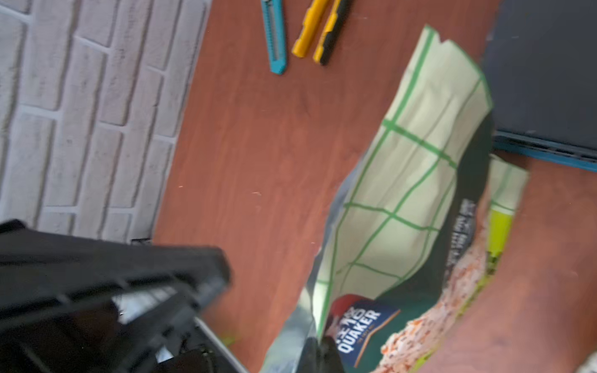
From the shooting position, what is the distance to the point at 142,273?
0.103 m

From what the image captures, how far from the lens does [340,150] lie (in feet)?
1.081

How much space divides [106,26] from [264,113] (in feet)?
0.974

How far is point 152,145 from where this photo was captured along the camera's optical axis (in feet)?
1.930

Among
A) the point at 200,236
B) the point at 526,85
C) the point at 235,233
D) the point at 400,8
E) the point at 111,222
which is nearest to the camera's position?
the point at 526,85

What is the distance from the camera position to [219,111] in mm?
483

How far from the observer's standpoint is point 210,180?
47.9 centimetres

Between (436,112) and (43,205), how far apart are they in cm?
61.2

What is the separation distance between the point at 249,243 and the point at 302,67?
9.26 inches

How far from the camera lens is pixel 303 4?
0.388 metres

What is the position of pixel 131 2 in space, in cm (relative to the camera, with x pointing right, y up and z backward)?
(-27.2, 28.0, -49.7)

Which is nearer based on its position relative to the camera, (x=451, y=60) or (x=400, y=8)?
(x=451, y=60)

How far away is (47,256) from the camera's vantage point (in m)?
0.097

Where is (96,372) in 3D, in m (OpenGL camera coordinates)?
(-0.074, -0.065, -0.111)

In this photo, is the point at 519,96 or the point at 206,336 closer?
the point at 519,96

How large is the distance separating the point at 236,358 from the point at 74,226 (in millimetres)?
371

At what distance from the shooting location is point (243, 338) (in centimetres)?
39.6

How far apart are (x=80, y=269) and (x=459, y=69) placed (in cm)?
13.7

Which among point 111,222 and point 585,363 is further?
point 111,222

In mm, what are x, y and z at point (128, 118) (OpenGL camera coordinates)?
(-305, 113, -545)

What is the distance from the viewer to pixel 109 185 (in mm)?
556

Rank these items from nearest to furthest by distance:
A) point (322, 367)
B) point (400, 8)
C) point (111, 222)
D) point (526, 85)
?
point (322, 367) → point (526, 85) → point (400, 8) → point (111, 222)

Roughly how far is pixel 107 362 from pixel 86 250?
43mm
